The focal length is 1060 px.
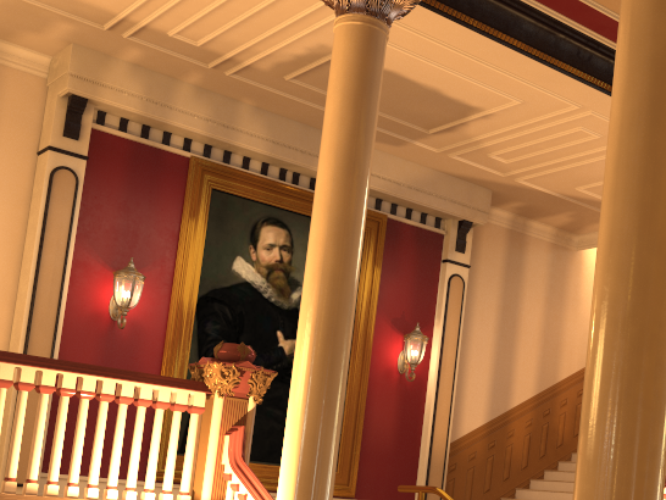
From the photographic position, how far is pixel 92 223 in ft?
37.3

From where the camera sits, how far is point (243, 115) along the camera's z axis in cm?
1197

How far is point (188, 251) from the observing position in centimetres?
1179

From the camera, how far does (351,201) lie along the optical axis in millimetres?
7062

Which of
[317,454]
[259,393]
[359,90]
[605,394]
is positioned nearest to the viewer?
[605,394]

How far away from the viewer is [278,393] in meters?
12.2

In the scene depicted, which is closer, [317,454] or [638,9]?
[638,9]

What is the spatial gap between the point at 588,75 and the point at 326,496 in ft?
14.4

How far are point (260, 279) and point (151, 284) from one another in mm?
1236

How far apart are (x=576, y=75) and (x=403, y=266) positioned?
479 centimetres

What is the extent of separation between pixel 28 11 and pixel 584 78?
5.05 metres

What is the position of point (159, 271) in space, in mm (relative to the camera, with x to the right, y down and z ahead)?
(-1769, 253, 11653)

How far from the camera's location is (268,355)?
12.2m

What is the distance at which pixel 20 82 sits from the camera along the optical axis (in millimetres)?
11455

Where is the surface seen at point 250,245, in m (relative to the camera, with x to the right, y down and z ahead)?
(-0.88, -0.02, 12.23)

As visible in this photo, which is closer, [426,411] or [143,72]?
[143,72]

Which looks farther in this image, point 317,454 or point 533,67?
point 533,67

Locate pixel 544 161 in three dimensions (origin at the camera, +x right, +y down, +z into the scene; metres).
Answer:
(2.43, -1.04, 12.36)

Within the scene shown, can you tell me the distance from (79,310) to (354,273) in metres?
4.92

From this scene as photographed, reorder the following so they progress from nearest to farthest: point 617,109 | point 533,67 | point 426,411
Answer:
point 617,109, point 533,67, point 426,411

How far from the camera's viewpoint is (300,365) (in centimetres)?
686

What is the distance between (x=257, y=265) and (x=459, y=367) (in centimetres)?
325

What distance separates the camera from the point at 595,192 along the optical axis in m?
13.2
